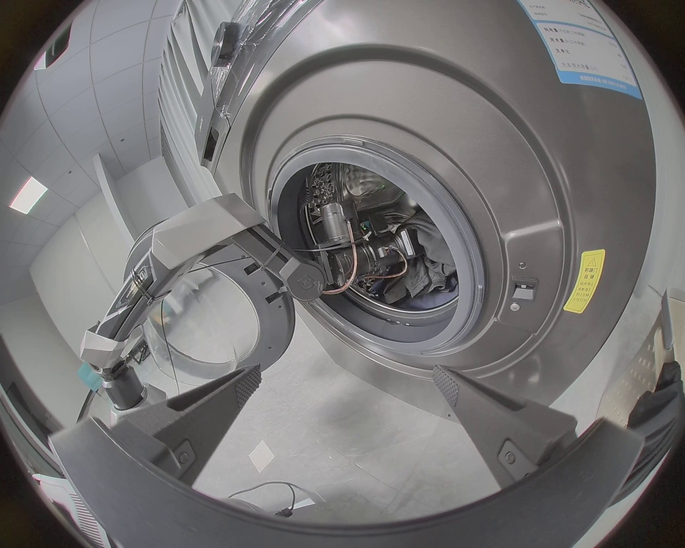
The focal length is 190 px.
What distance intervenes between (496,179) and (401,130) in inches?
2.79

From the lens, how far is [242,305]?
372 mm

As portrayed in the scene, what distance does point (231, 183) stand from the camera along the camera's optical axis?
11.71 inches

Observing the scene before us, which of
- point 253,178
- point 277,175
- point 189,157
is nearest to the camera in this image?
point 277,175

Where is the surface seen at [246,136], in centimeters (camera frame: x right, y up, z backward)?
(-12.6, 17.8, -19.1)

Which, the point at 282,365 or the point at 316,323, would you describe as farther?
the point at 282,365

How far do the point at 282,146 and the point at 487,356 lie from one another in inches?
13.41

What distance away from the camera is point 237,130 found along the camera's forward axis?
0.187m

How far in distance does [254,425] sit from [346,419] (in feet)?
1.237

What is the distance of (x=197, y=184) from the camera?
4.648ft

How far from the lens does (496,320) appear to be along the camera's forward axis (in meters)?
0.143

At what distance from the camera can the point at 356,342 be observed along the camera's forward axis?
0.389 meters

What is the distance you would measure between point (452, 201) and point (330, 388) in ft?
2.221

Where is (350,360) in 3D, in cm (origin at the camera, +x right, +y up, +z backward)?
(1.9, -24.8, -50.0)

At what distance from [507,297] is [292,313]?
1.295 feet

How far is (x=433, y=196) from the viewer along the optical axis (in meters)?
0.118

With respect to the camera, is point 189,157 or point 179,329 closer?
point 179,329

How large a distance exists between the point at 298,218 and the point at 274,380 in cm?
71.7

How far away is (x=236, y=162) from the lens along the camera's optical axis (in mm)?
240

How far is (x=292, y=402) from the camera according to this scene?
593mm

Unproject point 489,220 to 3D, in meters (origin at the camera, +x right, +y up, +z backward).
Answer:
(0.101, 0.037, -0.106)

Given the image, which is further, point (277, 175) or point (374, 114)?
point (277, 175)

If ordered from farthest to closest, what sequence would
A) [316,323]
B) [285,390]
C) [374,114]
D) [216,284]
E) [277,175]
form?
1. [285,390]
2. [316,323]
3. [216,284]
4. [277,175]
5. [374,114]
